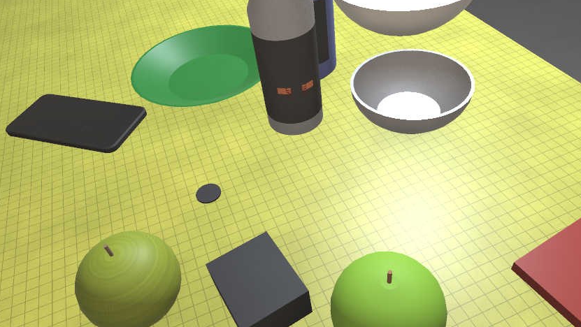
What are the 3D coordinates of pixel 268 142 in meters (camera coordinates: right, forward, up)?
(-0.022, 0.445, 0.021)

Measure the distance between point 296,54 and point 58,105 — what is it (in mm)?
302

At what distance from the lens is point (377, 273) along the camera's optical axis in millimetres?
257

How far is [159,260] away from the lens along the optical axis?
29.6 centimetres

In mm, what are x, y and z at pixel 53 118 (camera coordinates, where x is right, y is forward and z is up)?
(-262, 502, 50)

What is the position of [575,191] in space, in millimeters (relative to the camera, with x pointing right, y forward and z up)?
(229, 358, -23)

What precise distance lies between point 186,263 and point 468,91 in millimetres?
293

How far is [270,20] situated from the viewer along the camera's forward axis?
36.3 cm

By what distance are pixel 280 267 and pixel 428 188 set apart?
152mm

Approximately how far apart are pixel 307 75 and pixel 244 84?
124mm

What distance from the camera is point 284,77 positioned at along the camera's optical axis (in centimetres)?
40.0

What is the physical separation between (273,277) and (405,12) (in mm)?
328

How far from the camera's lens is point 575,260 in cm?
30.5

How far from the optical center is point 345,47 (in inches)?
21.75

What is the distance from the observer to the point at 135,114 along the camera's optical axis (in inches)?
19.29

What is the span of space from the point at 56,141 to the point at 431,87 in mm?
393

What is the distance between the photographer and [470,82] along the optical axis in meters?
0.414

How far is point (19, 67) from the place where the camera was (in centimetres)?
61.1
